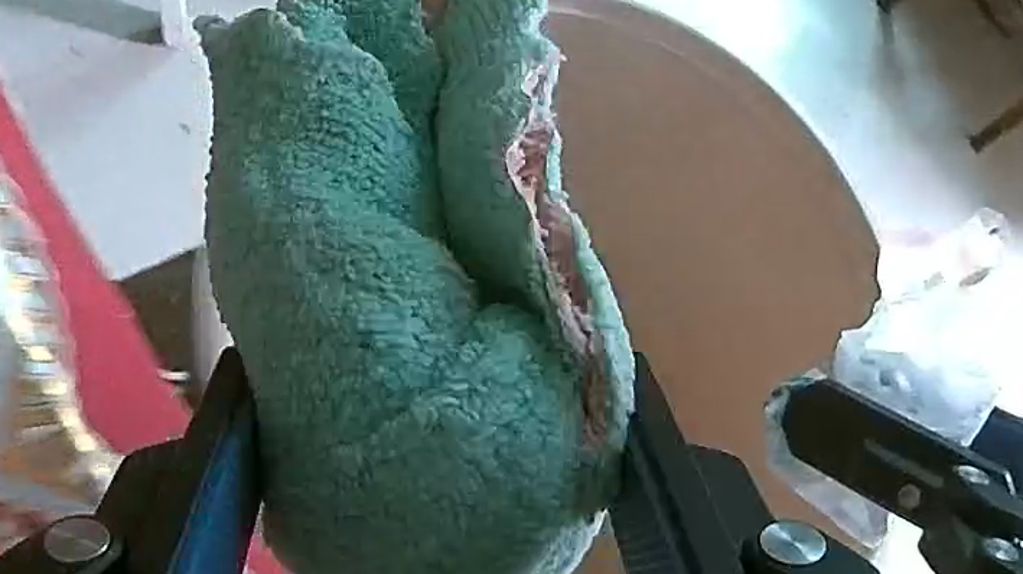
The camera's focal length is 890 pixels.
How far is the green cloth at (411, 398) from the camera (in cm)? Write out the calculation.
True size ≈ 4.5 cm
Edges: (262, 431), (631, 350)
Size in the image = sqrt((631 - 262)^2 + (431 - 350)^2) = 378 px
Depth = focal length * true size / size in the image = 890 * 4.5 / 378 = 10.6 cm
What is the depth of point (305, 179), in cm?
11.1
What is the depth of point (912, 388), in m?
0.17
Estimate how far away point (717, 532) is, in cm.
8.0
